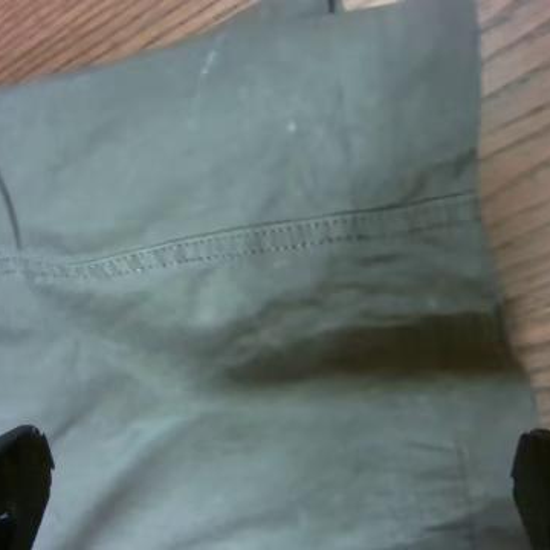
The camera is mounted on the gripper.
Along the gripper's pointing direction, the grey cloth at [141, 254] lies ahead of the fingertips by 0.12 m.
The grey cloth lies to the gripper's left.
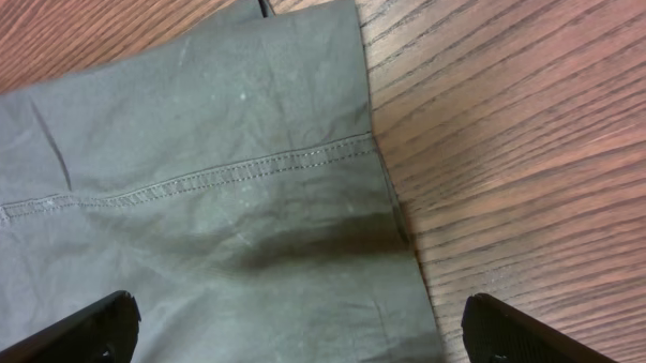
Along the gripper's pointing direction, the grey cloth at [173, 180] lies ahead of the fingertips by 0.12 m.
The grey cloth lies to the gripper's left.
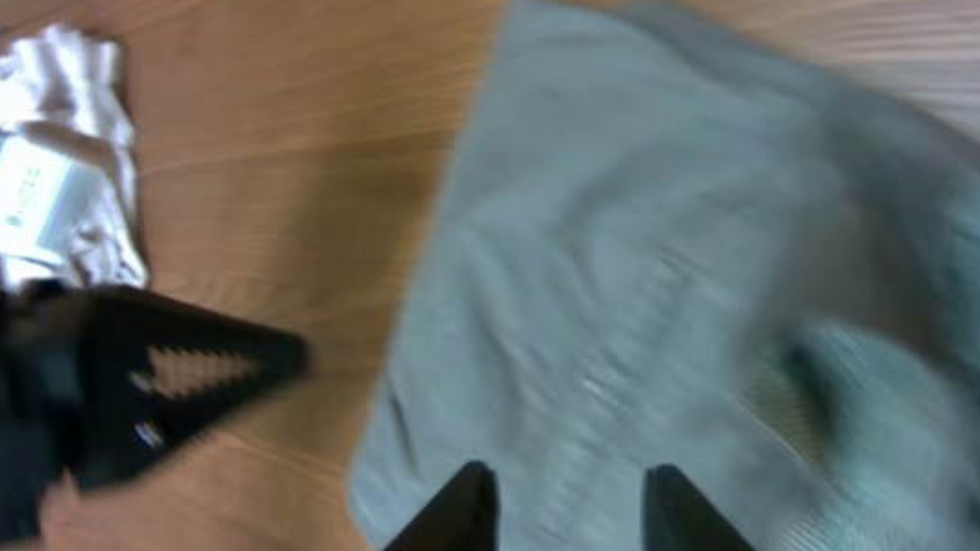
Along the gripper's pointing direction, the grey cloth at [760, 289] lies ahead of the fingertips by 0.15 m.
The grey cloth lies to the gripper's right.
